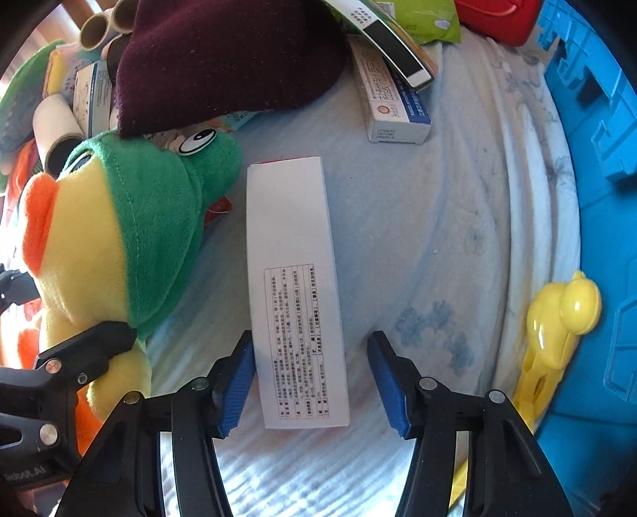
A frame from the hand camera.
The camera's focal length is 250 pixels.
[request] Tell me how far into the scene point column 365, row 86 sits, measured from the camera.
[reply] ~12.6 cm
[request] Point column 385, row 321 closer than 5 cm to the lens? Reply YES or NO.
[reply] NO
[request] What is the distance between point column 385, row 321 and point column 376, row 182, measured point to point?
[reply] ~8.0 cm
